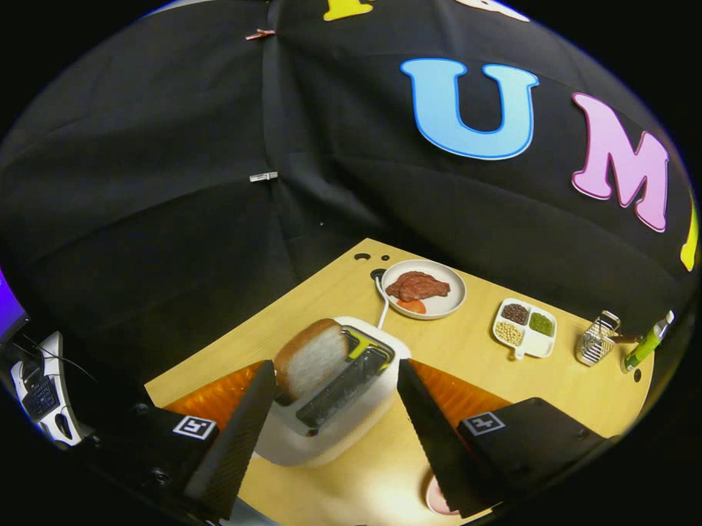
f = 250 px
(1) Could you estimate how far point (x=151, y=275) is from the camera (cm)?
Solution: Around 57.0 centimetres
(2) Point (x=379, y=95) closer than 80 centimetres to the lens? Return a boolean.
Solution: True
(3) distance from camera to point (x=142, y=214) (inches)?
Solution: Around 19.6 inches
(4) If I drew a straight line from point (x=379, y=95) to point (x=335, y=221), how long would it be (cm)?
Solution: Around 53.5 centimetres
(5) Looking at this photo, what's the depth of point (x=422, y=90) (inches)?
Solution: Around 18.1 inches
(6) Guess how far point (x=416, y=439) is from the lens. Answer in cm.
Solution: Around 27.8 centimetres
